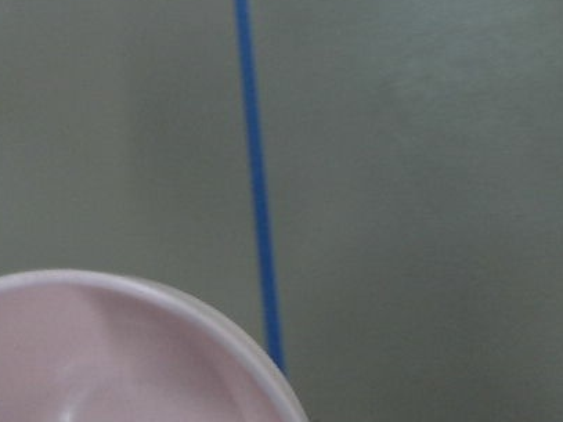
The distance from the camera to pixel [482, 238] is 37.0 cm.
The camera is separated from pixel [155, 180] by 43.2 cm.
The image puts pixel [58, 187] at a depth of 45.1 cm.
